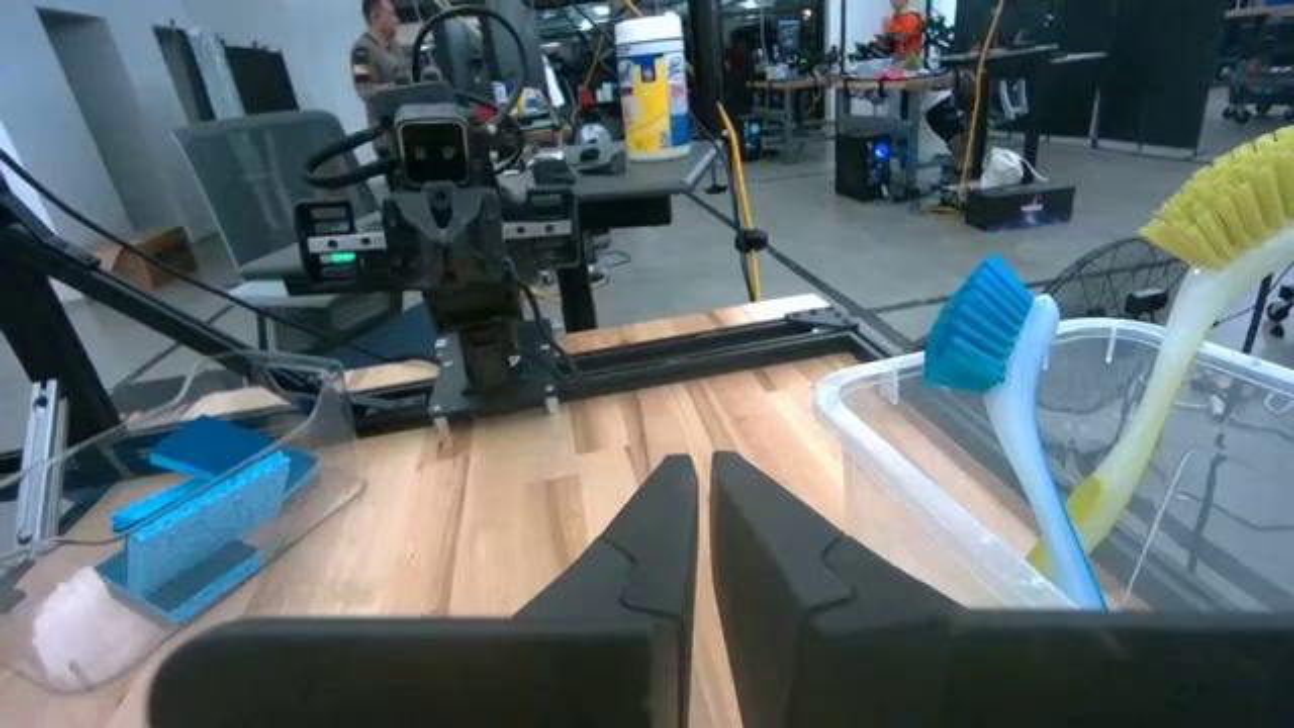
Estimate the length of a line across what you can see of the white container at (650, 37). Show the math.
Physical size ≈ 10.3 cm
Edges: (622, 90), (686, 84)
Size in pixels = sqrt((686 - 622)^2 + (90 - 84)^2) = 64 px
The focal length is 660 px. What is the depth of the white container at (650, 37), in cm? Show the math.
Distance = focal length * physical size / size in pixels = 660 * 10.3 / 64 = 106.2 cm
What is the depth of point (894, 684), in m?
0.045
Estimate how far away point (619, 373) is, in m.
0.660
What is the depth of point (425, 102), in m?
0.472
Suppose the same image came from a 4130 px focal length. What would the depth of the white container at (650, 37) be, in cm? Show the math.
Distance = focal length * physical size / size in pixels = 4130 * 10.3 / 64 = 664.7 cm
